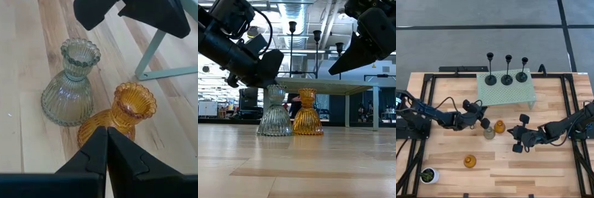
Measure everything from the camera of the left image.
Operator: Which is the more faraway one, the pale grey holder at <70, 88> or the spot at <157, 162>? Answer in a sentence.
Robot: Given the pale grey holder at <70, 88> and the spot at <157, 162>, the farther one from the lens is the pale grey holder at <70, 88>.
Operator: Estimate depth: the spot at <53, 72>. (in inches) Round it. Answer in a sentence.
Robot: Relative to the camera, the spot at <53, 72> sits at a depth of 11 inches.
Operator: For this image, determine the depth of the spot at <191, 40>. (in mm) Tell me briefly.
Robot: The spot at <191, 40> sits 434 millimeters from the camera.
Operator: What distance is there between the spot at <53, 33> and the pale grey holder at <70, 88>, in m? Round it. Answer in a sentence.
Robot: The spot at <53, 33> and the pale grey holder at <70, 88> are 0.16 meters apart.
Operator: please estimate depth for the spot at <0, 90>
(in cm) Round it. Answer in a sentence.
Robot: Measured from the camera, the spot at <0, 90> is 23 centimeters away.
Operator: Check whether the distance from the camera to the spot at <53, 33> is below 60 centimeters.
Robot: Yes
